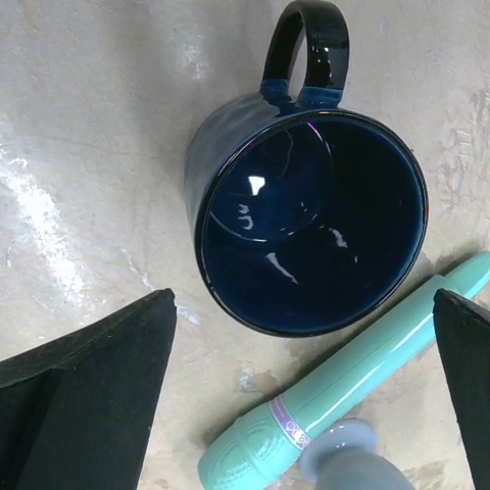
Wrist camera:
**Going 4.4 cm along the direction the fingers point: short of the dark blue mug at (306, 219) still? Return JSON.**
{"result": true}

